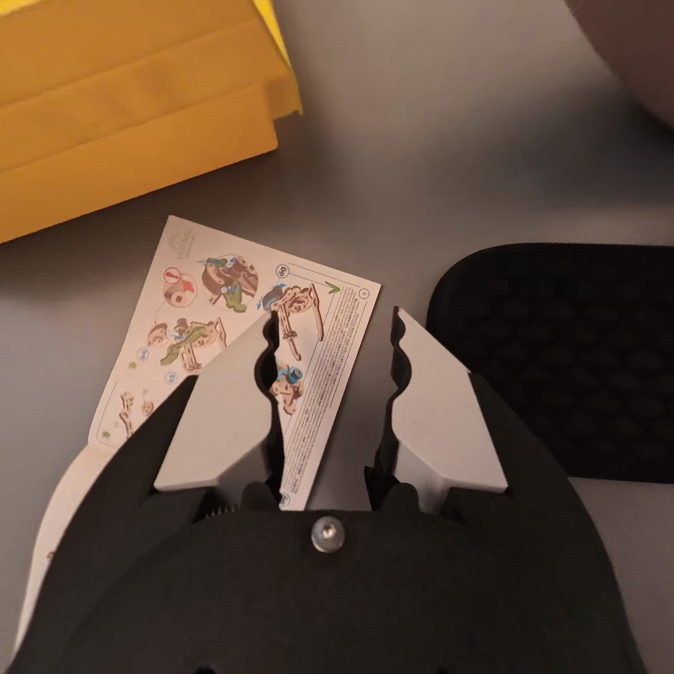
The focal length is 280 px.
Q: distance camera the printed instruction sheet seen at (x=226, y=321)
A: Approx. 17.7 centimeters
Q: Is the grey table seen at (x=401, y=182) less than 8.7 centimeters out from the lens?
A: No
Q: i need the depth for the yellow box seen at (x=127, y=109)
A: Approx. 12.0 centimeters
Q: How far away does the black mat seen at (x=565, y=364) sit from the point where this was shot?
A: Approx. 14.8 centimeters
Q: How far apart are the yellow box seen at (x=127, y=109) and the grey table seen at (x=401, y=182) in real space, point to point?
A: Approx. 14.0 centimeters
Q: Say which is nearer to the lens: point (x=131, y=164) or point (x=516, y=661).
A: Point (x=516, y=661)
